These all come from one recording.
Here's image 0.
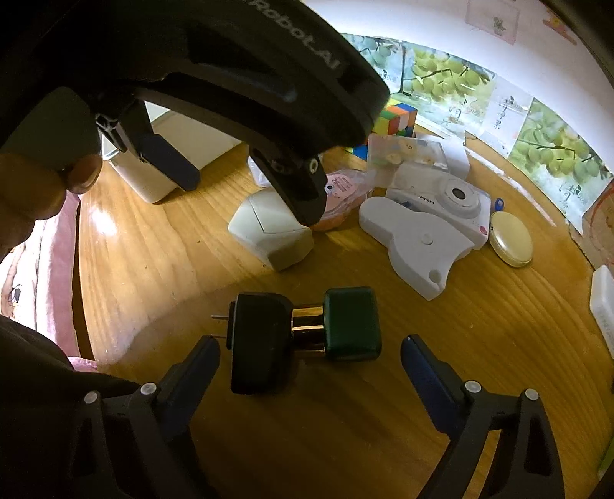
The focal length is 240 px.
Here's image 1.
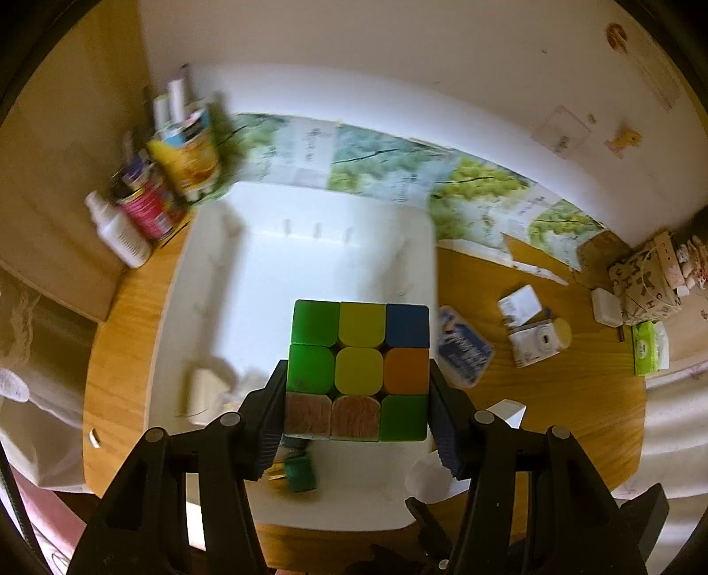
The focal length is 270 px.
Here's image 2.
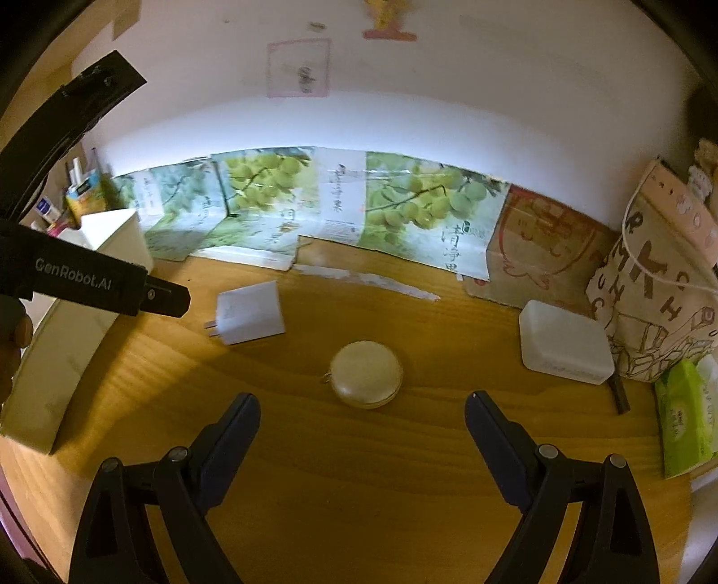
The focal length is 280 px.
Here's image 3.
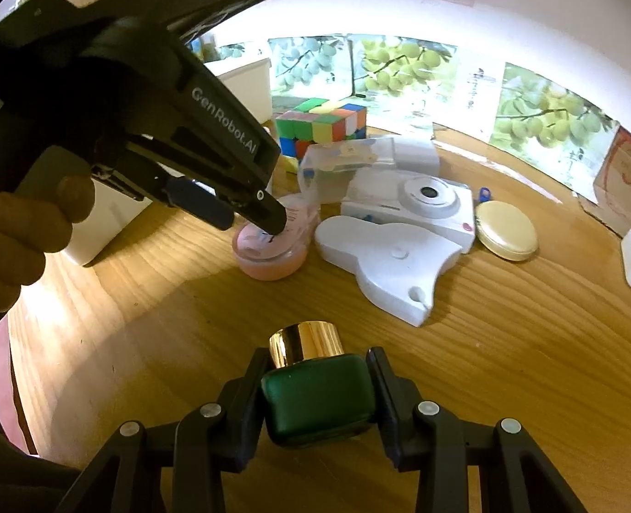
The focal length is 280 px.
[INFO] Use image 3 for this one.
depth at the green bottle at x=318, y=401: 3 inches.
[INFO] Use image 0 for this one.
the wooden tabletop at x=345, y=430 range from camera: 5 inches.
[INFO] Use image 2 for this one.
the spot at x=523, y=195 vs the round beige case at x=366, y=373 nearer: The round beige case at x=366, y=373.
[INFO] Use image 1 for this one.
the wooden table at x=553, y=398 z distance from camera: 12 inches.
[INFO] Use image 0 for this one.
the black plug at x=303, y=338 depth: 5 inches.
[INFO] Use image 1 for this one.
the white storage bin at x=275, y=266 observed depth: 12 inches.
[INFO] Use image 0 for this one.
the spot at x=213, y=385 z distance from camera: 5 inches.
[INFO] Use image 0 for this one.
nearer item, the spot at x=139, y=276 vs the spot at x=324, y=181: The spot at x=324, y=181.
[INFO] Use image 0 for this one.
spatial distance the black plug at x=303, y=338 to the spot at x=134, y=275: 7 inches.
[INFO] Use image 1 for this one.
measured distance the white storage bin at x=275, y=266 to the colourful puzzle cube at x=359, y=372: 10 inches.
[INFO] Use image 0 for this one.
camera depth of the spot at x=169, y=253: 7 inches.
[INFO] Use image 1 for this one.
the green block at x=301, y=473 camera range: 8 inches.
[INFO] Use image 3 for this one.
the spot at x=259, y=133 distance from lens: 3 inches.
